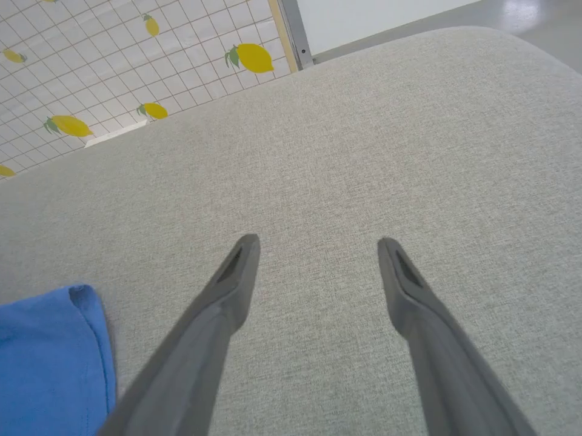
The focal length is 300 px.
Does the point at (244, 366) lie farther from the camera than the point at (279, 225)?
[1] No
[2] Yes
1
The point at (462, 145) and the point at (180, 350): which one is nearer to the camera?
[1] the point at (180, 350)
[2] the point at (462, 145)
1
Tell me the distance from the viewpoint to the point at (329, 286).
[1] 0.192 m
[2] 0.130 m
1
